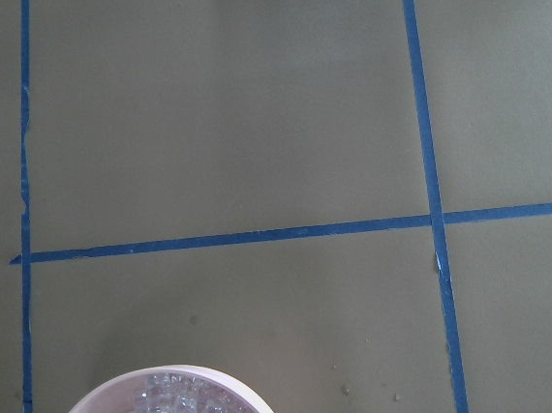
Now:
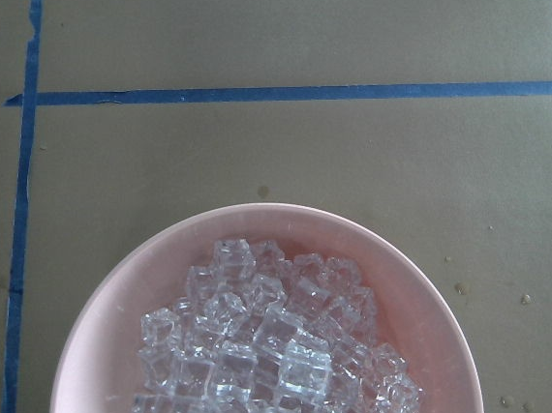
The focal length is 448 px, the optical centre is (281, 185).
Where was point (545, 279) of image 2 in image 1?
[412, 380]
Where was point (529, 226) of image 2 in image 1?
[397, 338]
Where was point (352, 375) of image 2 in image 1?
out of view
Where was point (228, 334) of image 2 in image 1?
out of view
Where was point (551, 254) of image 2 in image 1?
[416, 360]
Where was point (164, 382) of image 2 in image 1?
out of view
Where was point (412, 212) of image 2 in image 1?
[305, 330]
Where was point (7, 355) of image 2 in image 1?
out of view
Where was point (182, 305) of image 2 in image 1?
out of view
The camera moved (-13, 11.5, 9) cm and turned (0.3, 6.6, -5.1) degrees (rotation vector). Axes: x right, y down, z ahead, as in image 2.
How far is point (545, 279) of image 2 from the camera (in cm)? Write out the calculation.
In image 1: (412, 380)
Lens distortion: small
Corrected for the turn = (412, 380) rotated by (-0.3, -6.6, 5.1) degrees = (341, 386)
Parallax in x = 341 - 545 = -204 px
Pixels from centre = 341 - 281 = 60 px
Depth = (focal length * move right - pixels from centre * move ahead) / parallax = (448 * (-13) - 60 * 9) / (-204) = (-5824 - 540) / (-204) = -6364 / (-204) = 31.2 cm
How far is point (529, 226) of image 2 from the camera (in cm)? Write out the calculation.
In image 1: (397, 338)
Lens distortion: small
Corrected for the turn = (397, 338) rotated by (-0.3, -6.6, 5.1) degrees = (330, 345)
Parallax in x = 330 - 529 = -199 px
Pixels from centre = 330 - 281 = 49 px
Depth = (focal length * move right - pixels from centre * move ahead) / parallax = (448 * (-13) - 49 * 9) / (-199) = (-5824 - 441) / (-199) = -6265 / (-199) = 31.5 cm
